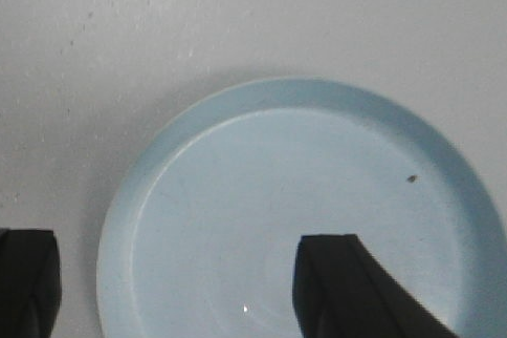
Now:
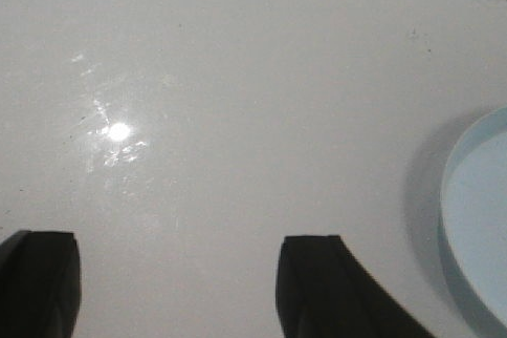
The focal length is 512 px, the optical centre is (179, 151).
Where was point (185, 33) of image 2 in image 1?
out of view
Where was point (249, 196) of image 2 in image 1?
[324, 157]
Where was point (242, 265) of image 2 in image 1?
hidden
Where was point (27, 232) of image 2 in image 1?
on the gripper
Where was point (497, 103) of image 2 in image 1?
out of view
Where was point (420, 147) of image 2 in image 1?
out of view
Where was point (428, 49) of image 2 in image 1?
out of view
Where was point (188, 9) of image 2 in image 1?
out of view
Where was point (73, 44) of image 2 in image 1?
out of view
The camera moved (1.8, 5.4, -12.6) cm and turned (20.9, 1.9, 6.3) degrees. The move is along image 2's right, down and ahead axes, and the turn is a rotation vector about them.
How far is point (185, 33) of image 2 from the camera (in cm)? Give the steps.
Same point in image 1: out of view, so can't triangulate
Estimated depth ≈ 42.9 cm
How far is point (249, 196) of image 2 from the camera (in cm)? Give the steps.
Same point in image 1: (324, 157)
Lens distortion: small
With the camera's turn undone = (324, 157) rotated by (-20.9, -1.9, -6.3) degrees = (325, 335)
Shift in y = 335 − 196 = 139 px
Pixels from centre = 335 − 151 = 184 px
Depth = (focal length × move down − pixels from centre × move ahead) ÷ shift = (512 × 5.4 − 184 × (-12.6)) ÷ 139 = (2764.8 − (-2318.4)) ÷ 139 = 5083.2 ÷ 139 = 36.6 cm
